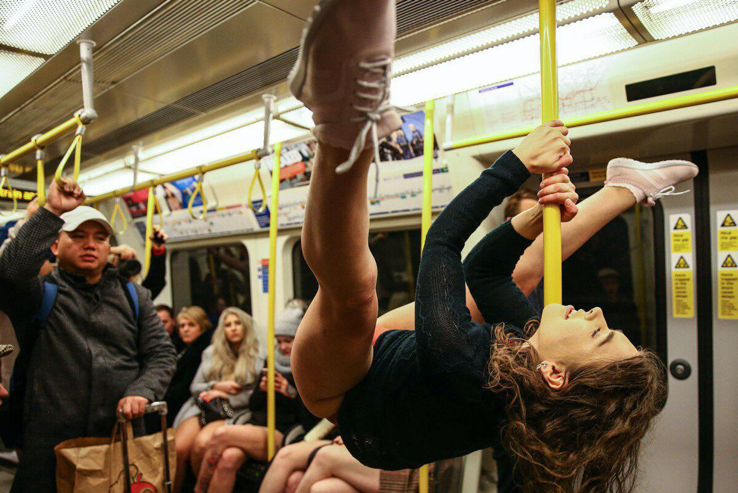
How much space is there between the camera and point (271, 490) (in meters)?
2.92

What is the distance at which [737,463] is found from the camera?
7.87 ft

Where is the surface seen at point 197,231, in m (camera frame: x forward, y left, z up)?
(5.06, 1.80, 0.15)

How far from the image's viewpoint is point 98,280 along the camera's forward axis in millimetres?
2273

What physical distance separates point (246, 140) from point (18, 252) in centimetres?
181

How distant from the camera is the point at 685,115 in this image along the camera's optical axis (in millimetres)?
2055

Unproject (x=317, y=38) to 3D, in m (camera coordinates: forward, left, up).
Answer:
(0.56, 0.06, 0.24)

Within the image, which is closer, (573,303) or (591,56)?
(591,56)

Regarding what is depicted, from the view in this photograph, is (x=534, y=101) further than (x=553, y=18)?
Yes

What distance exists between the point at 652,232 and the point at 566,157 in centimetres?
179

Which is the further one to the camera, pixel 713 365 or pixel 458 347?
pixel 713 365

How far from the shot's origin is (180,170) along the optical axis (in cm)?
424

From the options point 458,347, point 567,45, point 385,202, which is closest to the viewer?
point 458,347

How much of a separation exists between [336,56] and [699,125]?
2.17 meters

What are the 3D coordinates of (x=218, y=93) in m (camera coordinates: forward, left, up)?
(2.59, 0.81, 0.82)

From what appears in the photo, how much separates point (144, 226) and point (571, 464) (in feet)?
17.8

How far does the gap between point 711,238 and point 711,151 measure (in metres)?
0.45

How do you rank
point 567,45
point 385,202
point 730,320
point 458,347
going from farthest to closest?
point 385,202 > point 730,320 > point 567,45 > point 458,347

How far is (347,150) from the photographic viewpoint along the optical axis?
0.69 m

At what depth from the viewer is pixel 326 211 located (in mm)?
748

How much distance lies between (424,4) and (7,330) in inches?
80.9

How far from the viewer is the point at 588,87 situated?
2.33 m

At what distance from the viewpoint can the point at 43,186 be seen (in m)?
2.01
